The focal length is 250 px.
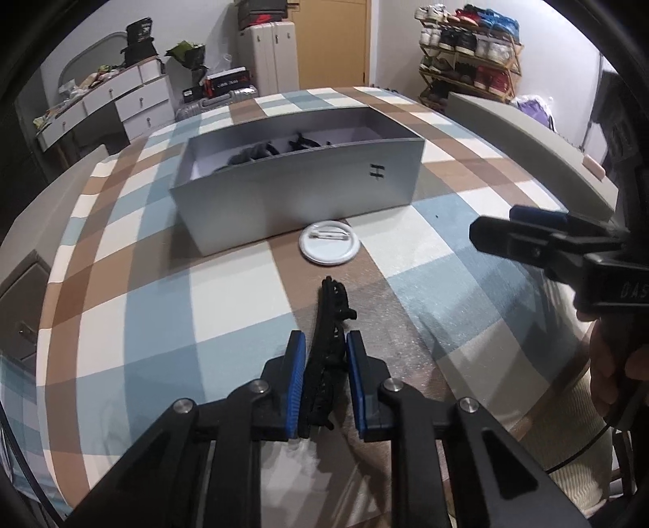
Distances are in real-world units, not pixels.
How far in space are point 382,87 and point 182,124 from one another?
225.5cm

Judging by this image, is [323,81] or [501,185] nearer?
[501,185]

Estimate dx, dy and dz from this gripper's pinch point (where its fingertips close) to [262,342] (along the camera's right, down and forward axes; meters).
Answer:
(-0.036, 0.003, 0.006)

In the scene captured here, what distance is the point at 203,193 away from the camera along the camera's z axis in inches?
5.35

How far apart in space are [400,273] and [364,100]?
45.3 cm

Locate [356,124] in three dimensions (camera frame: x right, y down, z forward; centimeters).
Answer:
(3.3, -15.9, 22.4)

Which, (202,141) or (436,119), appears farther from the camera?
(436,119)

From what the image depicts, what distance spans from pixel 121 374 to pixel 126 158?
0.458 meters

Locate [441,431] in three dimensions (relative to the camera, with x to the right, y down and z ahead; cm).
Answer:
(3.7, 4.9, 6.3)

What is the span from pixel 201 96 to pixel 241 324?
1.498 metres

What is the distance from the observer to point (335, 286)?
14.9cm

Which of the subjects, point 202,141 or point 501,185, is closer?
point 202,141

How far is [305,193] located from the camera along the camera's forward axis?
0.540 feet

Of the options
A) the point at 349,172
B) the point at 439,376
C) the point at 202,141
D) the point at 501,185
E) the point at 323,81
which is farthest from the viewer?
the point at 323,81

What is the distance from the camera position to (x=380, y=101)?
1.410 feet

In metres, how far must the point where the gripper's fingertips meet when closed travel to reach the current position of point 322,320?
0.012

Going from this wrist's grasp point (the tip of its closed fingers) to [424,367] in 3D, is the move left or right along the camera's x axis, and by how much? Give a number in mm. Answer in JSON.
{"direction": "right", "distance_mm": 56}

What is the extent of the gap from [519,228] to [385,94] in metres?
0.585

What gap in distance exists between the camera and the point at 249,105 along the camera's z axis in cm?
43.0

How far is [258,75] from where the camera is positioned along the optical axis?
111.4 centimetres

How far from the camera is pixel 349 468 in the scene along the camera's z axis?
9.5cm

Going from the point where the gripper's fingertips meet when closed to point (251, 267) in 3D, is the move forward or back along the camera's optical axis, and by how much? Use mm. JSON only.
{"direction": "forward", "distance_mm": 38}

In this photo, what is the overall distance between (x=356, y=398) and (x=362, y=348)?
0.089 ft

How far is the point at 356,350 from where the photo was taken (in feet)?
0.327

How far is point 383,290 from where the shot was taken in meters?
0.156

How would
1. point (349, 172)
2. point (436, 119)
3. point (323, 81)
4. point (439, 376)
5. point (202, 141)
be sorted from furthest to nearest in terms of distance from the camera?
point (323, 81), point (436, 119), point (202, 141), point (349, 172), point (439, 376)

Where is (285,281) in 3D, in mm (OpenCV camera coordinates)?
(-26, 3, 161)
